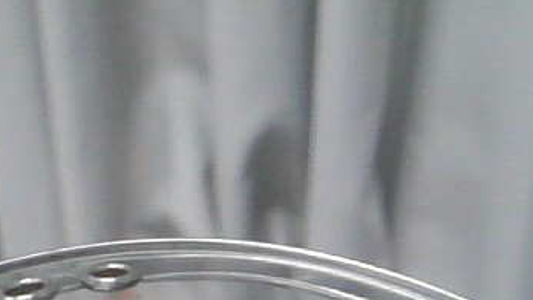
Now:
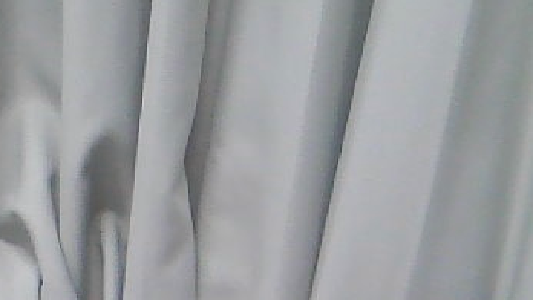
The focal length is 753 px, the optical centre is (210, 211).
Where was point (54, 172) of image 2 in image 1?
[210, 166]
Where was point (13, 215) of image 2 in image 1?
[164, 213]
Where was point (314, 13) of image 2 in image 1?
out of view
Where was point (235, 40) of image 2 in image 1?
out of view
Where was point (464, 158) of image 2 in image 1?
out of view
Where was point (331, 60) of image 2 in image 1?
out of view
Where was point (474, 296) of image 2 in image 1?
out of view
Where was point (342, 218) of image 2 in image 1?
out of view
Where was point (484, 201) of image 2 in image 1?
out of view
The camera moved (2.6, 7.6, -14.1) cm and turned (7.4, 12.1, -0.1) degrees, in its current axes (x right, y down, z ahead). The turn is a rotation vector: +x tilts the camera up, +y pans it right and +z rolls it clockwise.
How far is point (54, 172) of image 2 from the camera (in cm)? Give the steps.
Same point in image 1: (210, 166)
Lens distortion: small
Without the rotation = (210, 166) rotated by (-7.4, -12.1, 0.1) degrees = (48, 264)
Disparity in y = 264 - 172 = 92 px
Pixels from centre = 264 - 211 = 53 px
Depth = (focal length · move down - pixels from centre · move ahead) / disparity = (753 · 7.6 - 53 · (-14.1)) / 92 = (5722.8 - (-747.3)) / 92 = 6470.1 / 92 = 70.3 cm
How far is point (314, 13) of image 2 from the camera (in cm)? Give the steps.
Same point in image 1: out of view, so can't triangulate
Estimated depth ≈ 61.9 cm
